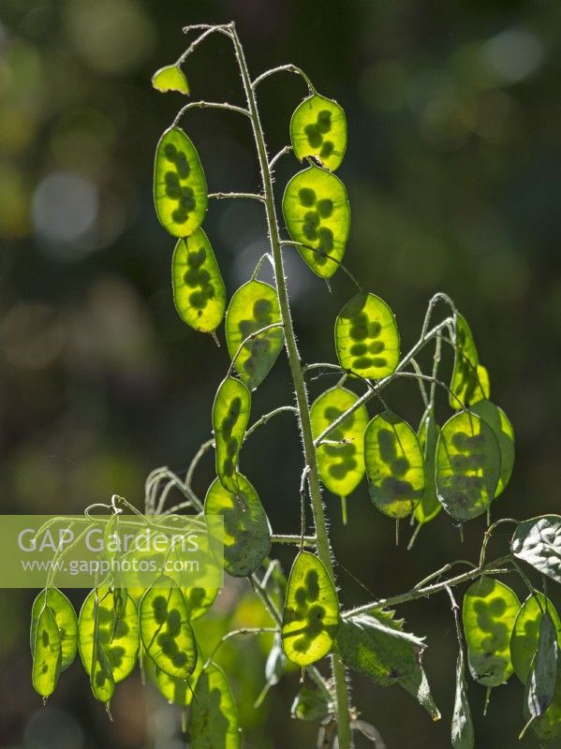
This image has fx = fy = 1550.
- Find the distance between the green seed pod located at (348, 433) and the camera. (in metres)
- Roughly 0.618 m.
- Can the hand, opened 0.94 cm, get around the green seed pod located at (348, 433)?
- No.
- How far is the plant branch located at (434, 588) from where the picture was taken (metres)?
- 0.544 m or so.
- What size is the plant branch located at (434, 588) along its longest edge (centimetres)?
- Roughly 6.2 cm at its longest.
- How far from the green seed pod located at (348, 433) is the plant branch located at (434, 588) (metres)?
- Somewhere around 0.094 m.
